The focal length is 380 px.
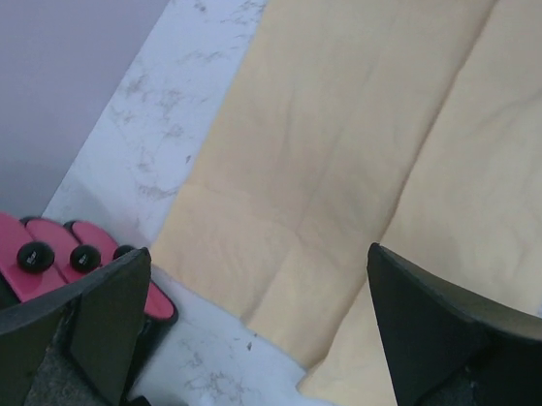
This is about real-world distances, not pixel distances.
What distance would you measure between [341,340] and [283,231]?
0.125m

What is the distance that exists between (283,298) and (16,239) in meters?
0.275

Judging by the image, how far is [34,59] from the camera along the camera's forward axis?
428 mm

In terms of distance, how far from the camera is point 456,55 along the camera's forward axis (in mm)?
364

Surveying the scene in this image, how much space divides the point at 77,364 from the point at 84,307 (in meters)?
0.013

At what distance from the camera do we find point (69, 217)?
542 millimetres

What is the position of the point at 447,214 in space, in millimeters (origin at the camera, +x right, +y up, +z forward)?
(162, -11, 351)

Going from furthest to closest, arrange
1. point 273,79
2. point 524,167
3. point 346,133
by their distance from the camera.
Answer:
1. point 273,79
2. point 346,133
3. point 524,167

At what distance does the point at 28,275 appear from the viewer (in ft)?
1.102

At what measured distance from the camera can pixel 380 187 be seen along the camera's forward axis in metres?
0.378

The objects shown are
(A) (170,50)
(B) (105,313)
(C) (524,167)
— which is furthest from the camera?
(A) (170,50)

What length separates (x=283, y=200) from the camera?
416 mm

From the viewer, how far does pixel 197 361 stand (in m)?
0.435

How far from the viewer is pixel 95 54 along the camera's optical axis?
48.3 cm

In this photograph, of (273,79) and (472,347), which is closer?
(472,347)

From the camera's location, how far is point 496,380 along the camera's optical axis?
6.8 centimetres

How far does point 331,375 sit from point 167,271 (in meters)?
0.225

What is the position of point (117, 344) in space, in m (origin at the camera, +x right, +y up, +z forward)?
(-0.047, -0.043, 0.114)

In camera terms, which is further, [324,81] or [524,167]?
[324,81]

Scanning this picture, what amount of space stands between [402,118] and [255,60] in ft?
0.608

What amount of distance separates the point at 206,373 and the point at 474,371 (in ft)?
1.329

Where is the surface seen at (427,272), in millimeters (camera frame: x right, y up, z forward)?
(47, -21, 115)
